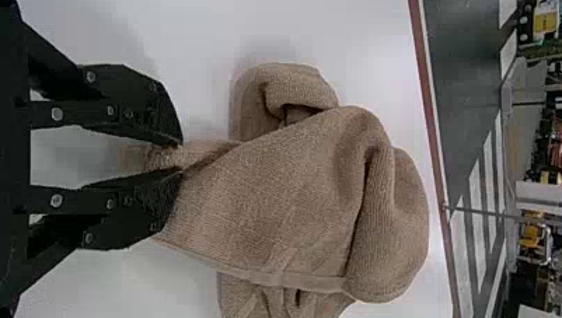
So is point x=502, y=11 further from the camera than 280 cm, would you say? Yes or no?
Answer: Yes
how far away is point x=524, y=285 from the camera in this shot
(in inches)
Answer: Roughly 284.2 in
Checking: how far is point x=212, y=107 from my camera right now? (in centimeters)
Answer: Roughly 26.9 cm
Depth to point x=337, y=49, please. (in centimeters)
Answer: Roughly 37.2 cm
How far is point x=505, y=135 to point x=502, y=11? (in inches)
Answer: Roughly 88.5 in
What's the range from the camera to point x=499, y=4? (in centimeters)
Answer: Roughly 517.5 cm
